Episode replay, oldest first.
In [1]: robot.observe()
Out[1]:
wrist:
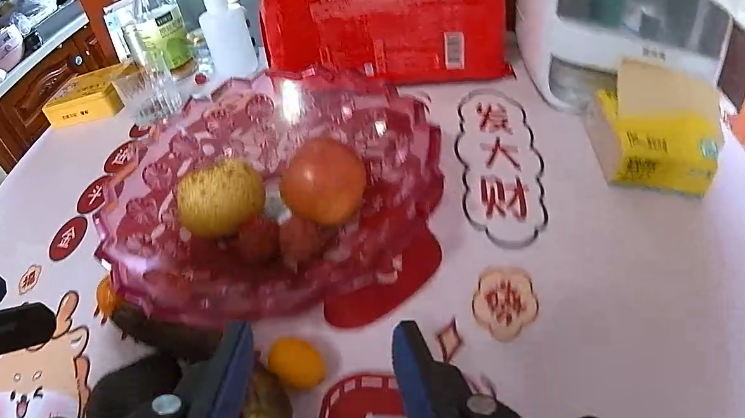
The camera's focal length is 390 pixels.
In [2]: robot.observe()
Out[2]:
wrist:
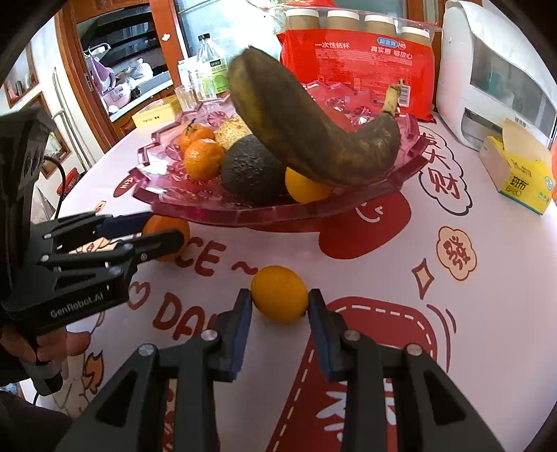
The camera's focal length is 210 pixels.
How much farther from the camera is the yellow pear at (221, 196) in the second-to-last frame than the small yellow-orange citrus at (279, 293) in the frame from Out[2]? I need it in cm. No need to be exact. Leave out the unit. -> 18
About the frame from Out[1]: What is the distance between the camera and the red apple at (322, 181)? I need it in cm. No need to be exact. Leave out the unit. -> 28
